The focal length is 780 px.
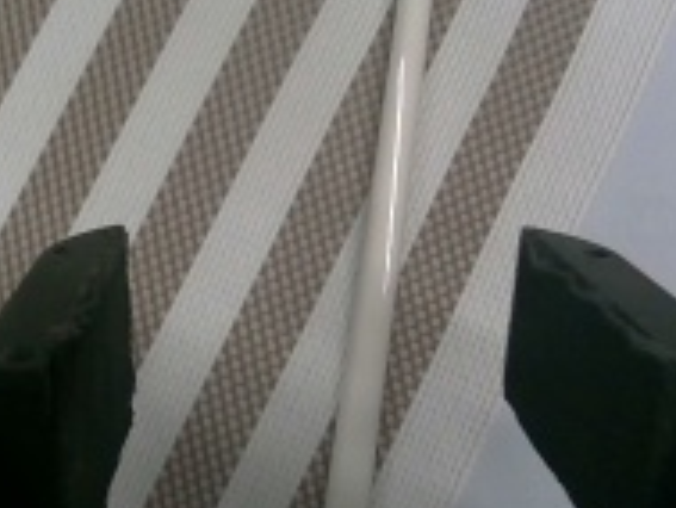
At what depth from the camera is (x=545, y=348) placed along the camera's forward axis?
0.094 metres

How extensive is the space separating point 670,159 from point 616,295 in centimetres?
7.5

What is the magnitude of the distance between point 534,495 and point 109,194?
9.2 centimetres

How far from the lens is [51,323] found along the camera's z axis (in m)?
0.072

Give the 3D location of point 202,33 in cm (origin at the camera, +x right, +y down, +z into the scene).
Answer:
(-2.5, -4.1, 14.2)

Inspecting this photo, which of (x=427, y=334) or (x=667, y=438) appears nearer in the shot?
(x=667, y=438)

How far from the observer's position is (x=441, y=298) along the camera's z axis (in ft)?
0.466

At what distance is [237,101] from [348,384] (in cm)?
5.5

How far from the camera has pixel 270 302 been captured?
0.456 feet

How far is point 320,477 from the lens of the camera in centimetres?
13.7

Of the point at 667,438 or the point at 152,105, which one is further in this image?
the point at 152,105

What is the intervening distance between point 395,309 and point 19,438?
84 mm

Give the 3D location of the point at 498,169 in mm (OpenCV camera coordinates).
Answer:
(29, -15, 145)

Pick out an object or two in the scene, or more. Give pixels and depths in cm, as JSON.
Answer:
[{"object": "striped placemat", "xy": [212, 84], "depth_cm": 14.1}, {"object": "single thin white chopstick", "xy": [384, 298], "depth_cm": 14.0}]

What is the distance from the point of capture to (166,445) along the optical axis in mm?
135

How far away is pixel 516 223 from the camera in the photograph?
145 millimetres

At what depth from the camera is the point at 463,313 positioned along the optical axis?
0.142 meters
